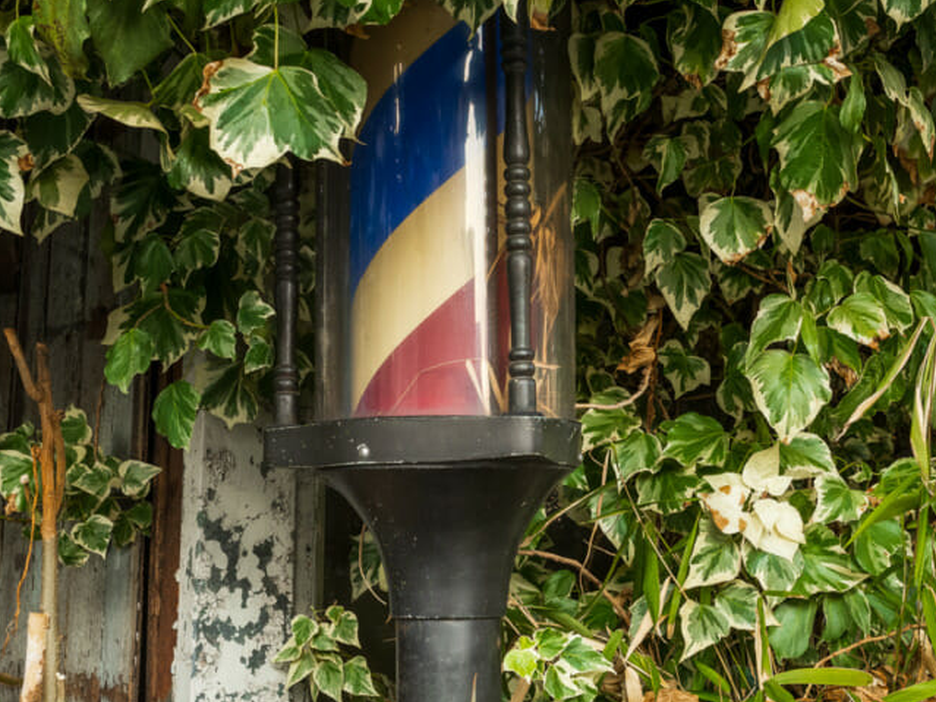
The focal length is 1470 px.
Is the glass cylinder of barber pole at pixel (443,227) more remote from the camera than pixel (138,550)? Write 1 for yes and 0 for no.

0

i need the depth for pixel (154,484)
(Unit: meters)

About 2.26 m

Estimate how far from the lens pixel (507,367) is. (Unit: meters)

About 1.75 m

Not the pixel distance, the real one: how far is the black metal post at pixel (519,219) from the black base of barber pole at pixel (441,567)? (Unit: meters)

About 0.42 m

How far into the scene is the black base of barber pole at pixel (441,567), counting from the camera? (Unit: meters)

About 1.75 m

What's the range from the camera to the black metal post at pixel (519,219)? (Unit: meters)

About 1.70 m

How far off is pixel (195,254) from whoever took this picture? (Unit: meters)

About 2.06 m

